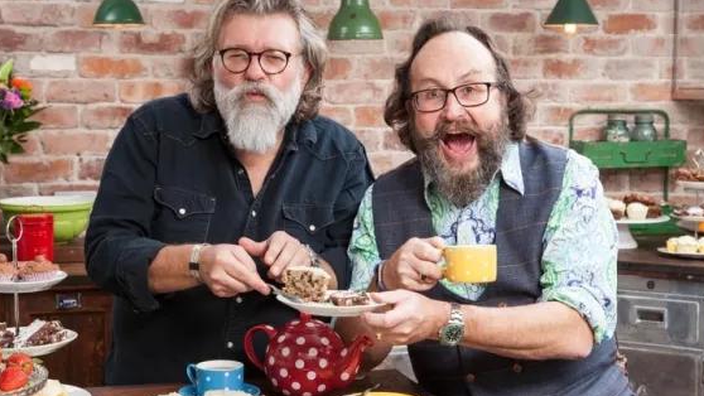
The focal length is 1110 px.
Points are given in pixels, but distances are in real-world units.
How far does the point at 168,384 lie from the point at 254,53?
0.76m

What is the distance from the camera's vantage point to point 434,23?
100 inches

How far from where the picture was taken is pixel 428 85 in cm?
246

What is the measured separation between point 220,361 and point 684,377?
2384 mm

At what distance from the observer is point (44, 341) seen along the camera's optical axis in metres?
2.54

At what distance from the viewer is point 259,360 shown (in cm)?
245

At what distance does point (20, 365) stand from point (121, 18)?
226 cm

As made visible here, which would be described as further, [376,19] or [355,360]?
[376,19]

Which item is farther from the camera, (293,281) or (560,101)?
(560,101)

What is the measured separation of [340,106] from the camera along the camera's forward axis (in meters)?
4.62

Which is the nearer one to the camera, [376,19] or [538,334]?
[538,334]

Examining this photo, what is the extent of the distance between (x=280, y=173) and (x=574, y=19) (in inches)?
89.0

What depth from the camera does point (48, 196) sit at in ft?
14.1

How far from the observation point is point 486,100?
2.44 metres

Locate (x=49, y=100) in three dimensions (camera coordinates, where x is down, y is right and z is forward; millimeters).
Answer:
(-377, -1167, 4288)

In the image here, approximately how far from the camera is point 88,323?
12.7ft

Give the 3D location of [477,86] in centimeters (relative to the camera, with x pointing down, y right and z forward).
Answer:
(-24, 28, 244)

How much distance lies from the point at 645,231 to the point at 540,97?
2.38ft

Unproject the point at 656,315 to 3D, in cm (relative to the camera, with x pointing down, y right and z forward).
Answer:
(44, 113, 413)

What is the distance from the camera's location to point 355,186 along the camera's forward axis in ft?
8.87

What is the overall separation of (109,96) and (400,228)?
7.14 feet
